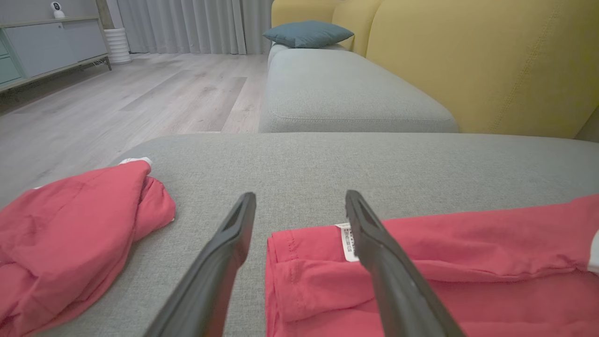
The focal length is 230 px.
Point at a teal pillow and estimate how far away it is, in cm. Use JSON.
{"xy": [309, 34], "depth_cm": 148.0}
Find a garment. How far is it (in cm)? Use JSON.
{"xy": [73, 223], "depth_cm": 18.8}
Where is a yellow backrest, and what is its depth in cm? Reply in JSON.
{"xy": [500, 56], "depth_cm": 54.8}
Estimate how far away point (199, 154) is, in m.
0.351
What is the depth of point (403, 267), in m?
0.066
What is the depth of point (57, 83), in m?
1.939
